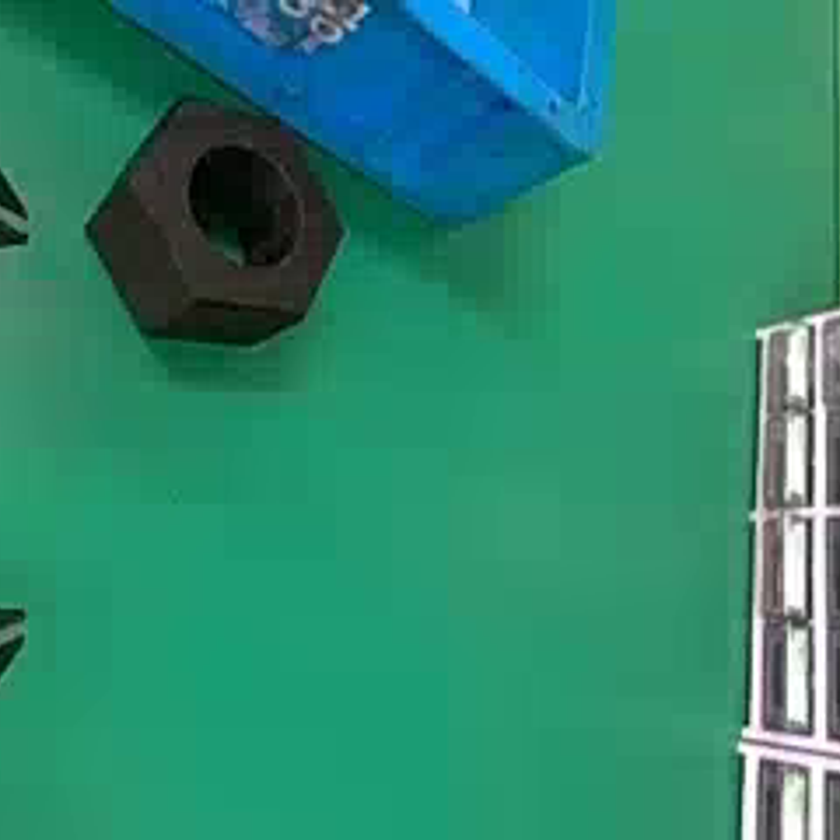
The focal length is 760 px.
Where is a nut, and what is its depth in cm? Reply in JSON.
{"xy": [208, 257], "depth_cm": 28.1}
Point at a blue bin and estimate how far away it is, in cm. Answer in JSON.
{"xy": [446, 92], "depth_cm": 34.1}
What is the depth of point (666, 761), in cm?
48.0
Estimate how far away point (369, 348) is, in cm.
38.7
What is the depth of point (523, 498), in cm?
43.9
